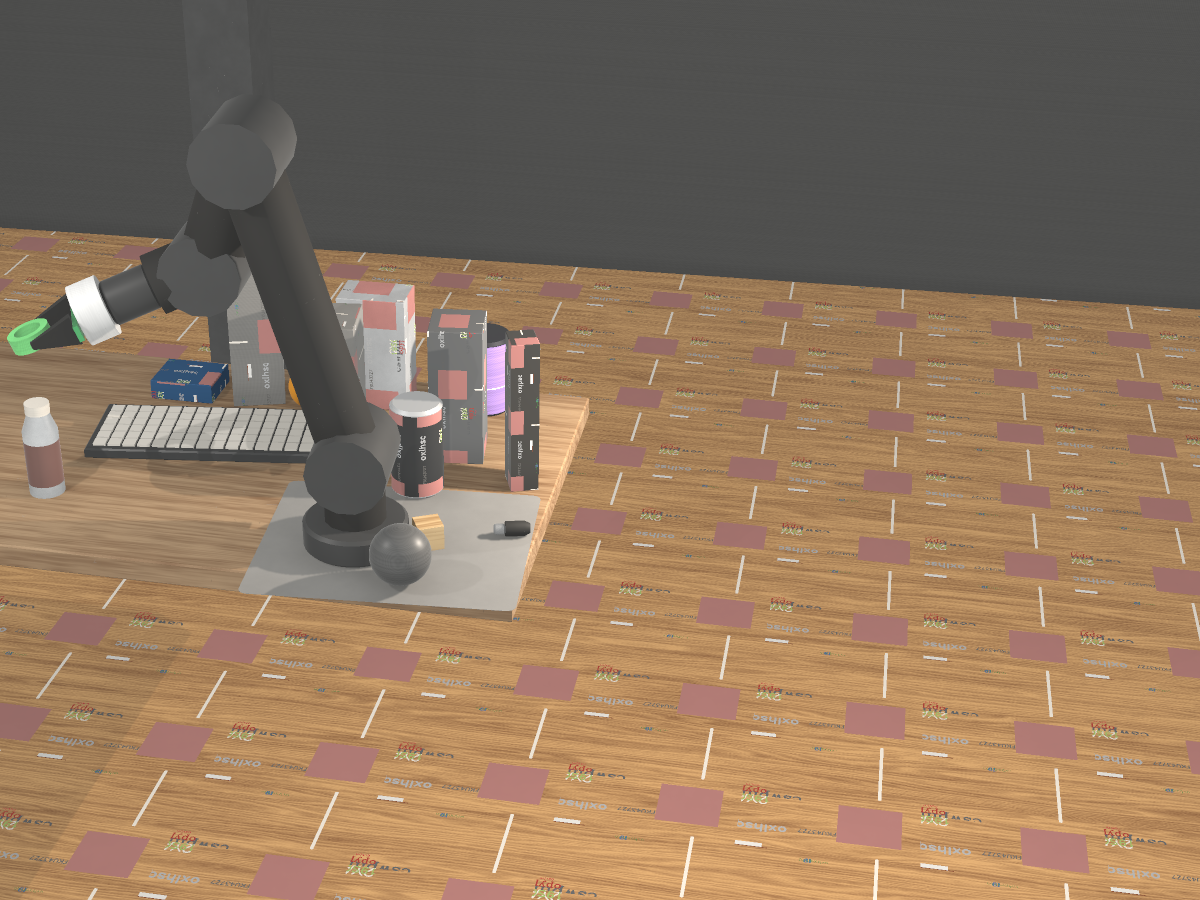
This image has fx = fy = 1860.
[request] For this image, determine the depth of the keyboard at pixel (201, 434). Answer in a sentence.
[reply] The camera's distance to the keyboard at pixel (201, 434) comes out to 2.42 metres.
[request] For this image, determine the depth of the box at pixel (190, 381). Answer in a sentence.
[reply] In camera coordinates, the box at pixel (190, 381) has a depth of 2.54 metres.
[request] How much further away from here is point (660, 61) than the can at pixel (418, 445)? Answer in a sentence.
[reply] Along the viewing axis, point (660, 61) lies beyond the can at pixel (418, 445) by 2.65 metres.
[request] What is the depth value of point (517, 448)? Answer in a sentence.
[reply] The distance from the camera to point (517, 448) is 2.31 metres.
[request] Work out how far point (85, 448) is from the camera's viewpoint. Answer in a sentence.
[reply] Looking through the camera, point (85, 448) is about 2.39 metres away.
